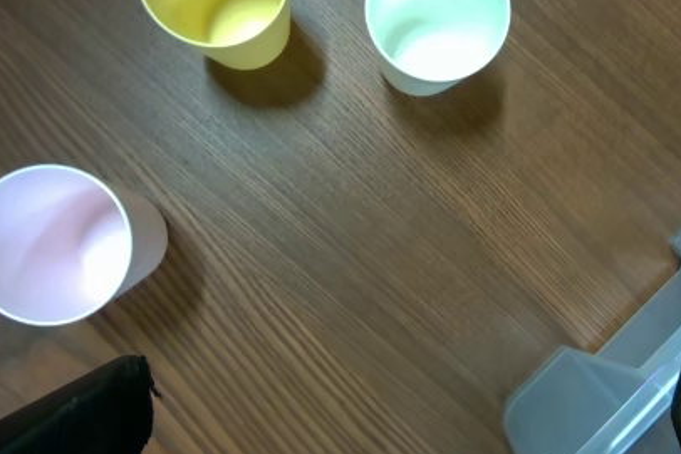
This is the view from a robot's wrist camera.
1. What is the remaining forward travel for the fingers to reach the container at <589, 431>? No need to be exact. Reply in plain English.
10 cm ahead.
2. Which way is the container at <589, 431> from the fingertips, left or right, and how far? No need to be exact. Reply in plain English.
Should be 8 cm right.
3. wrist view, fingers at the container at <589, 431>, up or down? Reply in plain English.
Should be down.
